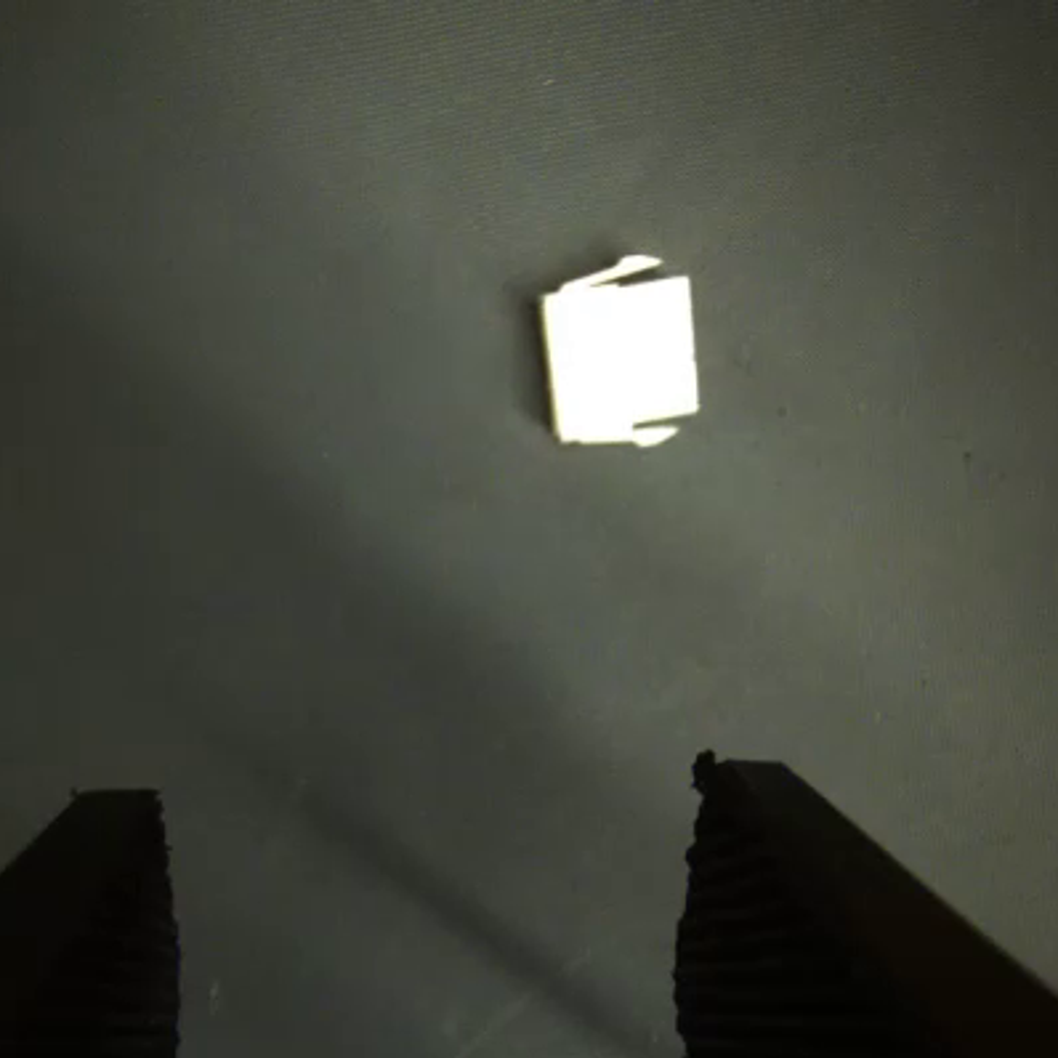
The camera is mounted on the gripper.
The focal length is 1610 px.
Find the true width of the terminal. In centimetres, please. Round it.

2 cm

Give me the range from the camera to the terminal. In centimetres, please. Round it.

26 cm

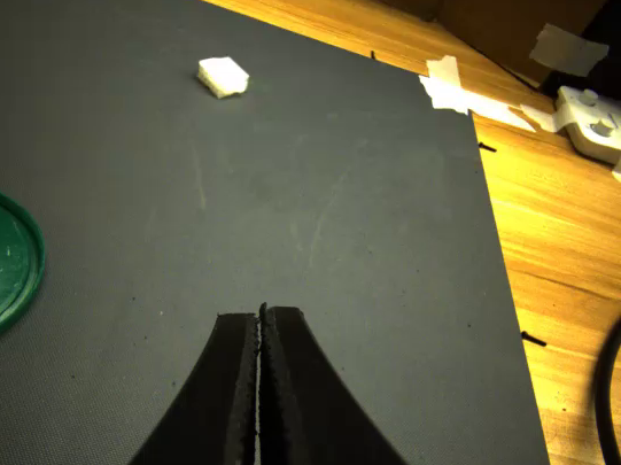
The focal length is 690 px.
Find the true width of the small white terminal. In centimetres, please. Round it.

3 cm

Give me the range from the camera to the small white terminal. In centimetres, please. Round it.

38 cm

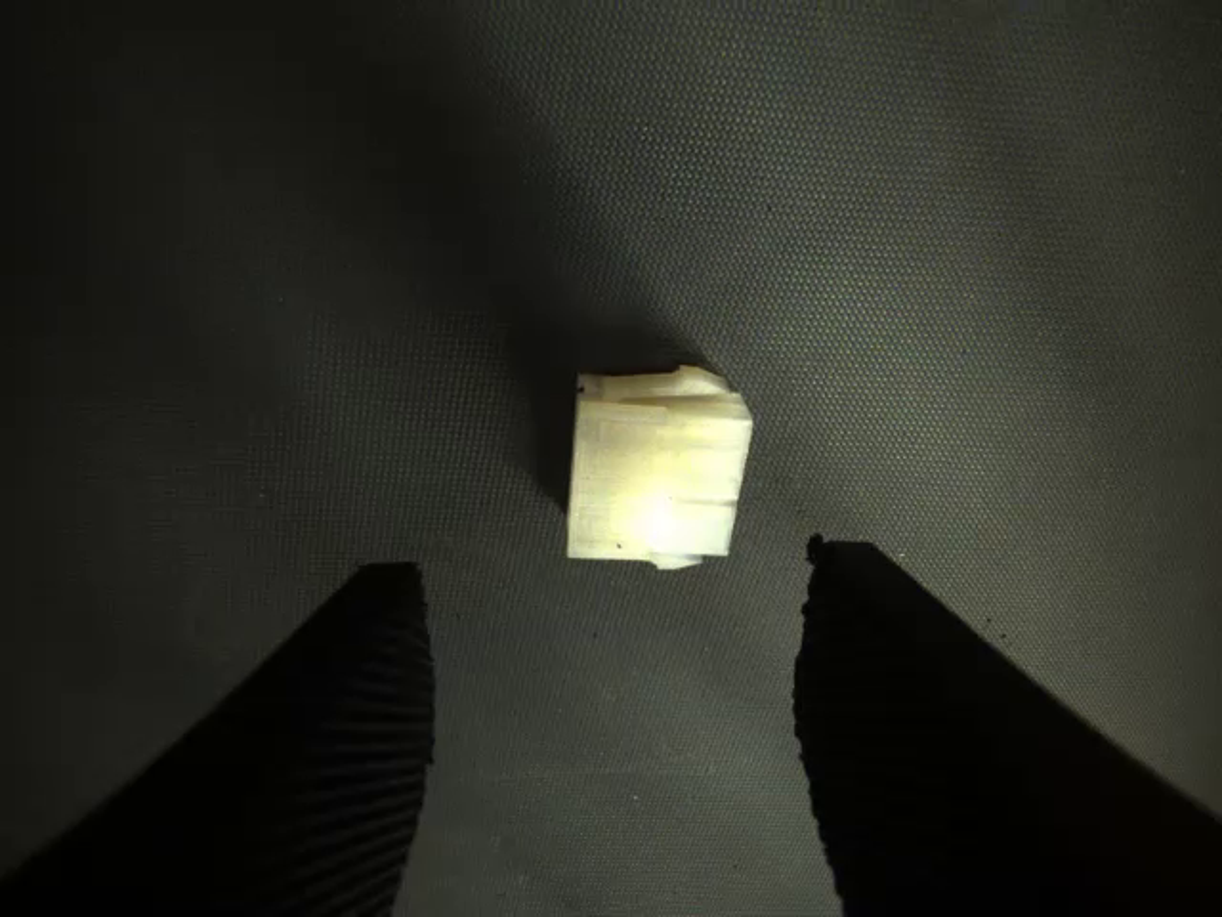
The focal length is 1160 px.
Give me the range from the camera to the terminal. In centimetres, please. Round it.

16 cm

